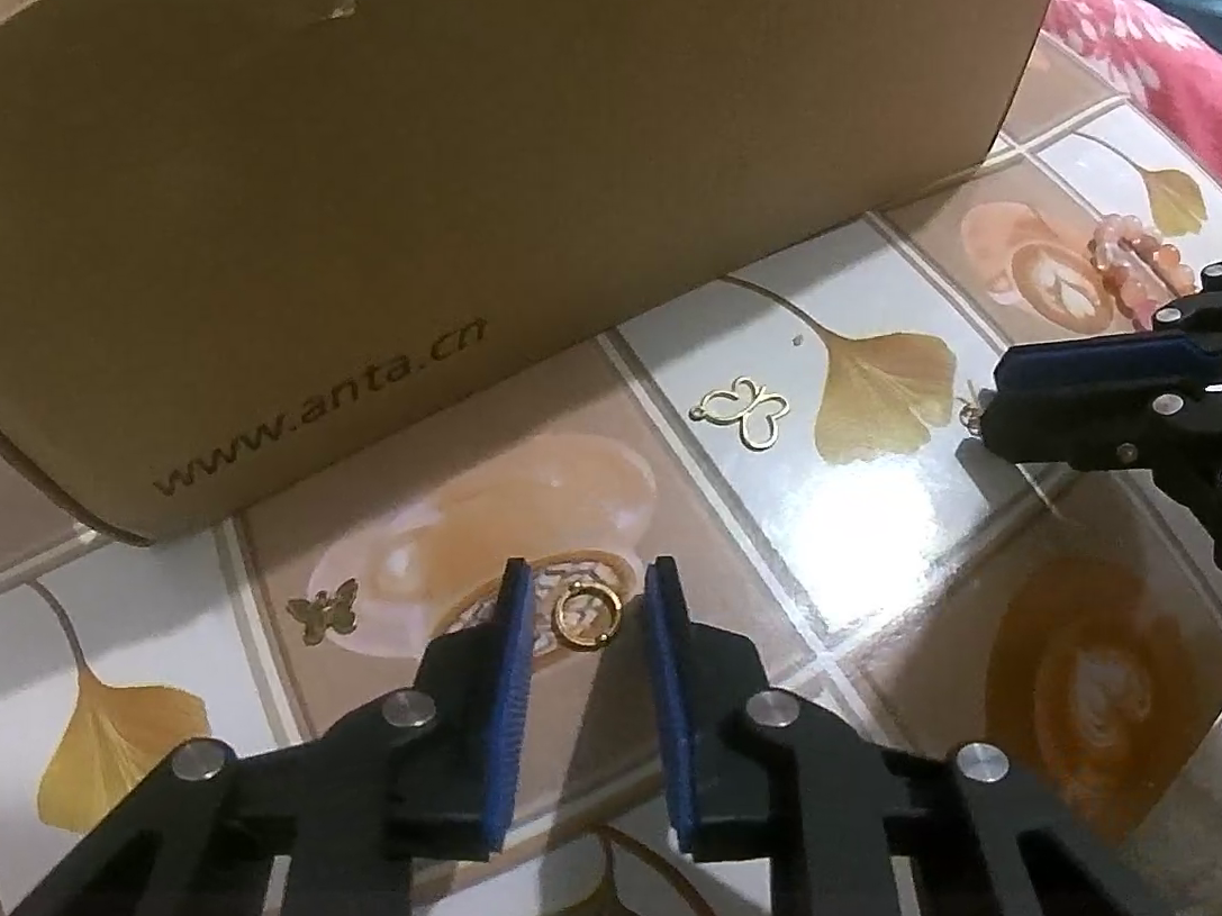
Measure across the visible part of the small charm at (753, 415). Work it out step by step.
Real size ~ 1.8 cm
Endpoints: (707, 392), (779, 428)
Apparent size = sqrt((779 - 707)**2 + (428 - 392)**2) = 80 px
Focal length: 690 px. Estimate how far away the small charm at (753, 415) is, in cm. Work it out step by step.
Depth = focal length * real size / apparent size = 690 * 1.8 / 80 = 15.5 cm
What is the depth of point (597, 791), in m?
0.11
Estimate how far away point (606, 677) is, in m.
0.12
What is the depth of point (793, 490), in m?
0.14
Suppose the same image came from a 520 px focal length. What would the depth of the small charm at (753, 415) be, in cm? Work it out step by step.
Depth = focal length * real size / apparent size = 520 * 1.8 / 80 = 11.7 cm
